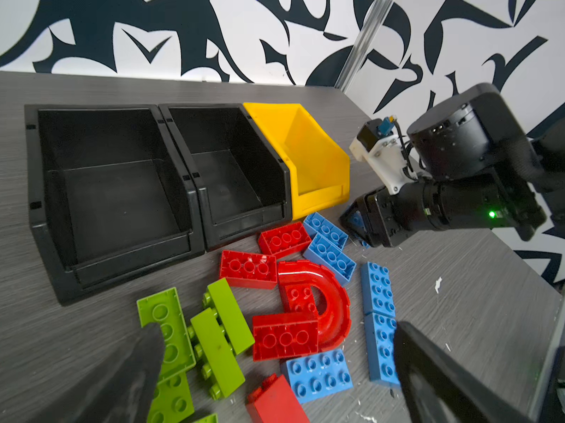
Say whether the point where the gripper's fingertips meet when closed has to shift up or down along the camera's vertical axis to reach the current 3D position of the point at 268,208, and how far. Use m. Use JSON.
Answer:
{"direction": "up", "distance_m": 0.052}

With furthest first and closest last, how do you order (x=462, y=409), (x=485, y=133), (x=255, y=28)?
(x=255, y=28) → (x=485, y=133) → (x=462, y=409)

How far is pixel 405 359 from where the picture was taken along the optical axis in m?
0.09

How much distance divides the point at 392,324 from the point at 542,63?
1.909ft

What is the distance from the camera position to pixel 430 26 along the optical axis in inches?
23.73

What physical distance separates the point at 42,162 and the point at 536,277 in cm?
79.8

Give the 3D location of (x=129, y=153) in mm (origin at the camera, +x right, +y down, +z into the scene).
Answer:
(-208, -75, 312)

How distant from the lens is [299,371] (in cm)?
22.8

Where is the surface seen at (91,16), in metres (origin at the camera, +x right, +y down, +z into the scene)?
(-0.328, -0.313, 0.383)

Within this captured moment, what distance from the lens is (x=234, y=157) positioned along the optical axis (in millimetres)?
394

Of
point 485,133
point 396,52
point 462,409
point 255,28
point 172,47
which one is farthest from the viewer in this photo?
point 396,52

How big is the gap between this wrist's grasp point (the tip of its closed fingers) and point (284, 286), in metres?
0.19

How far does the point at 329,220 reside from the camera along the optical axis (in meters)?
0.40

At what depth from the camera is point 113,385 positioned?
0.225 feet

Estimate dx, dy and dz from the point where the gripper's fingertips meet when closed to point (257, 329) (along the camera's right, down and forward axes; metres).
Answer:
(-0.020, 0.060, 0.138)

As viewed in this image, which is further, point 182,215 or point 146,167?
point 146,167

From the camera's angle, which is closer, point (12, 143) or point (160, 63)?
point (12, 143)

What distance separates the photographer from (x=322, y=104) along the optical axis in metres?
0.68

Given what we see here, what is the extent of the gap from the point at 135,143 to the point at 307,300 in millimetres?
290

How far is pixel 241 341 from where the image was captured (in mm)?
216

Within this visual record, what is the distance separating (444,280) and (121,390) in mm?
460

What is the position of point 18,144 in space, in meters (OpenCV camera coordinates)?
(-0.338, -0.080, 0.289)

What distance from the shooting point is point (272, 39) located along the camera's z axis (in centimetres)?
57.8

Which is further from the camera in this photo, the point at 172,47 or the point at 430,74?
the point at 430,74

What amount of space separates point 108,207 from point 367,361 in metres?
0.35

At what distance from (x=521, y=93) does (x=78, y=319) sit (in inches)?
32.14

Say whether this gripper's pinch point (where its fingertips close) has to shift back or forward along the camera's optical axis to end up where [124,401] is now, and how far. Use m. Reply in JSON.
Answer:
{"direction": "back", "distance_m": 0.019}
